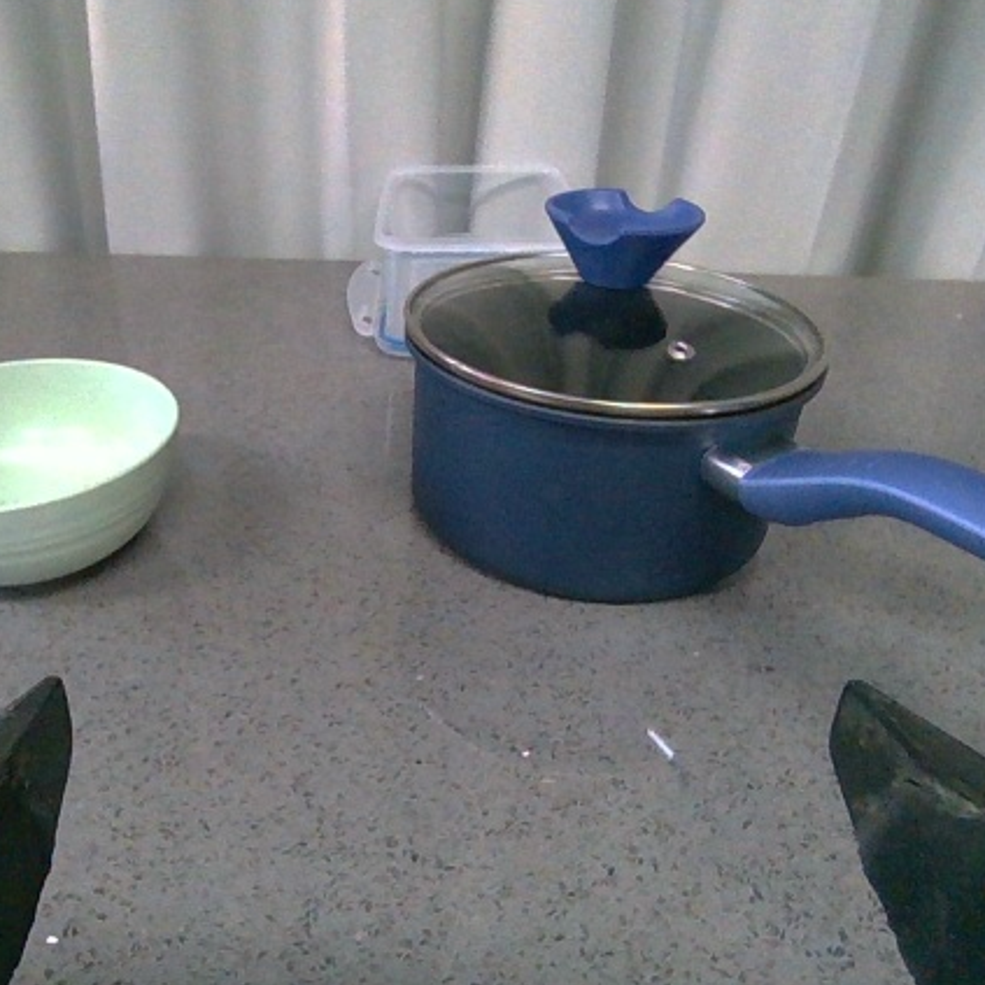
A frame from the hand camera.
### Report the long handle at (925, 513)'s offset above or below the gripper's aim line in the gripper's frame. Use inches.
2.7 inches down

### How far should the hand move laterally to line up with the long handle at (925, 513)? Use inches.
6.1 inches right

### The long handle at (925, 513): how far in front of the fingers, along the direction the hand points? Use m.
0.152 metres

